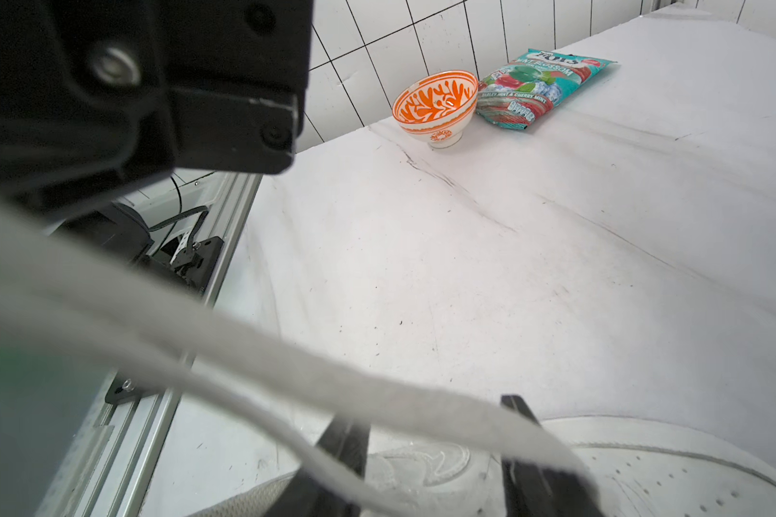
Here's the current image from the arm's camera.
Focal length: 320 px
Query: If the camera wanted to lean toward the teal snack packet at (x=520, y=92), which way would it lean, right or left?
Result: right
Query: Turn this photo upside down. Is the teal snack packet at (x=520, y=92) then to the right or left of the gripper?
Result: left
